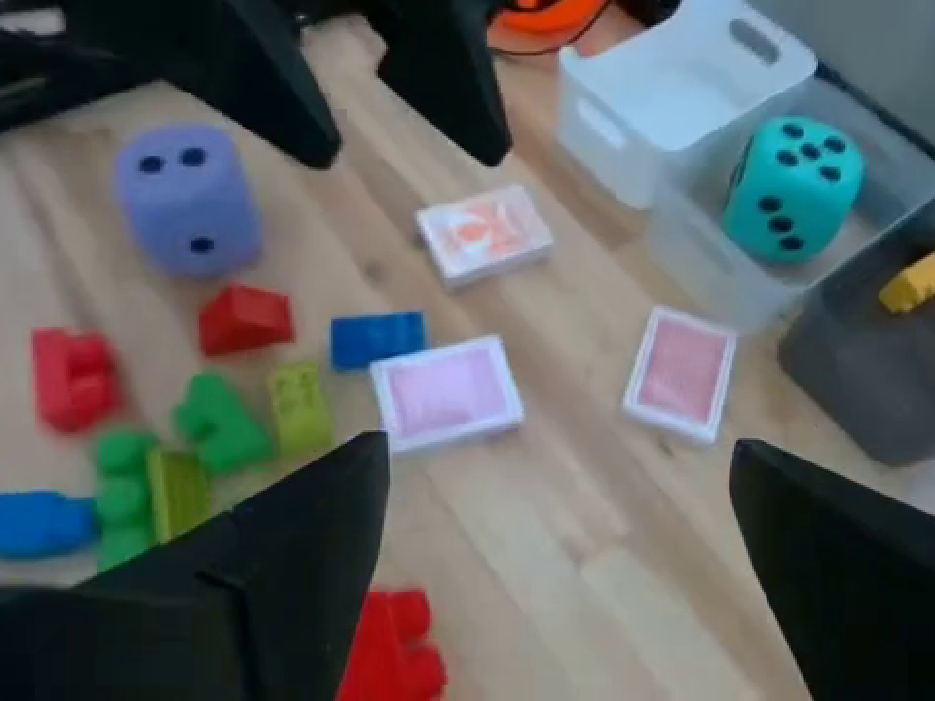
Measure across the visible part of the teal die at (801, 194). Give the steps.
Physical size: about 8.7 cm
Opposite edges: (738, 163), (846, 217)
Size in pixels = sqrt((846 - 738)^2 + (217 - 163)^2) = 121 px
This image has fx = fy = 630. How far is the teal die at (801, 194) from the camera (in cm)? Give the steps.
Distance from the camera = focal length * physical size / size in pixels = 630 * 8.7 / 121 = 45.3 cm
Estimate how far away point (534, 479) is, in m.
0.424
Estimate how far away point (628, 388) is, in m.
0.441
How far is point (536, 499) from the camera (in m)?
0.417
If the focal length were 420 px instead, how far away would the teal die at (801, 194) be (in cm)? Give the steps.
Distance from the camera = focal length * physical size / size in pixels = 420 * 8.7 / 121 = 30.2 cm
